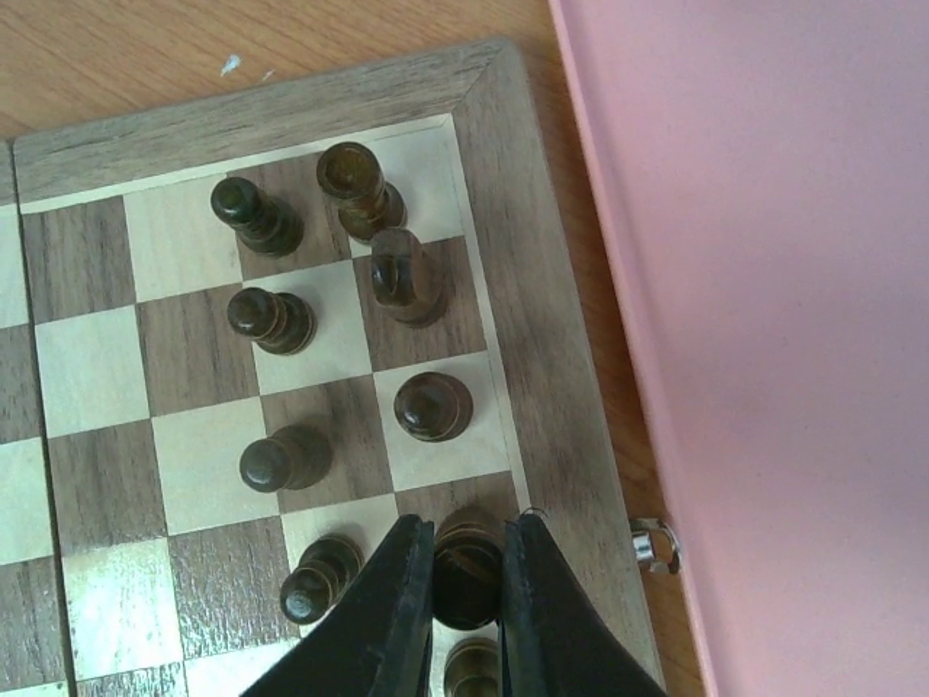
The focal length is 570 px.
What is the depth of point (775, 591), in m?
0.156
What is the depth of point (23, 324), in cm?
15.1
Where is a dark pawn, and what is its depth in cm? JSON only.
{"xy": [266, 224], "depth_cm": 13.5}
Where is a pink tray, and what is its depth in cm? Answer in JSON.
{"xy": [756, 131], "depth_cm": 17.0}
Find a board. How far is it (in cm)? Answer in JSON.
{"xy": [176, 555], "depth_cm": 14.3}
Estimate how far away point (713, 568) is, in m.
0.158
